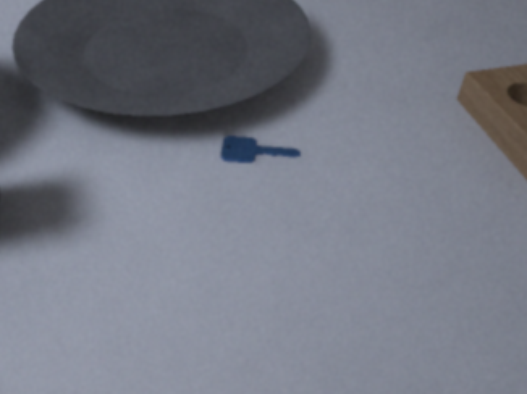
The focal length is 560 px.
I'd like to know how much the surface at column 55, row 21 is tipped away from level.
about 24°
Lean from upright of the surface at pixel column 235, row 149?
about 89°
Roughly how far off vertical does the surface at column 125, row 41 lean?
about 90°
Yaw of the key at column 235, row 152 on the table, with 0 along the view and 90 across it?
about 88°
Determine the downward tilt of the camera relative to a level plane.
about 46°
